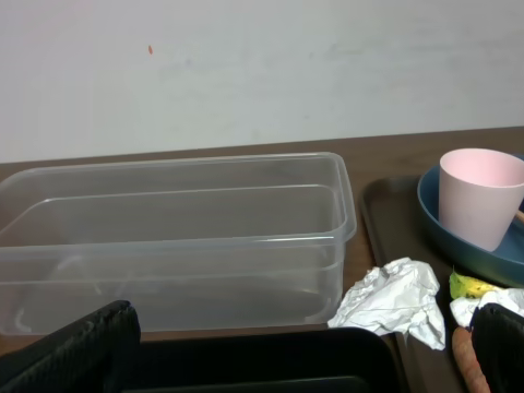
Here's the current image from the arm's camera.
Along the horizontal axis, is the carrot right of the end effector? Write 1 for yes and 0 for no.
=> 1
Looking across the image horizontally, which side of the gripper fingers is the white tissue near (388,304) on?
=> Right.
